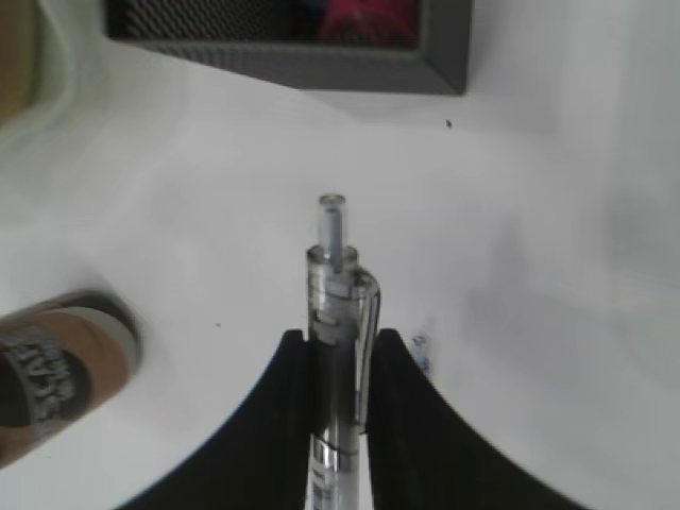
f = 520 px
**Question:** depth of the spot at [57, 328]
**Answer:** The camera is separated from the spot at [57, 328] by 23.5 centimetres.

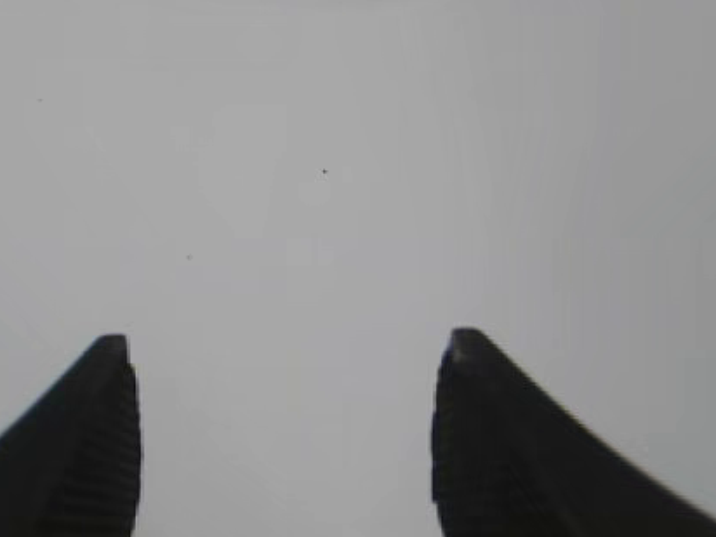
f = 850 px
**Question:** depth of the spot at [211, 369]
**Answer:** The camera is separated from the spot at [211, 369] by 35.7 centimetres.

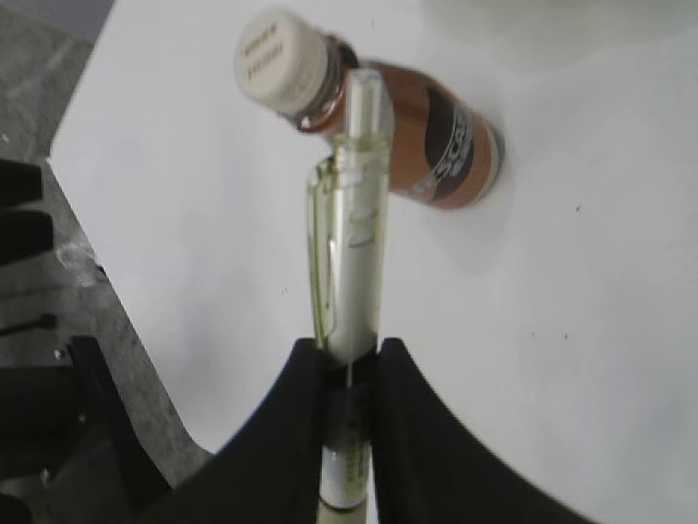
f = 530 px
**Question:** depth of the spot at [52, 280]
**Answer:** The camera is separated from the spot at [52, 280] by 220.5 centimetres.

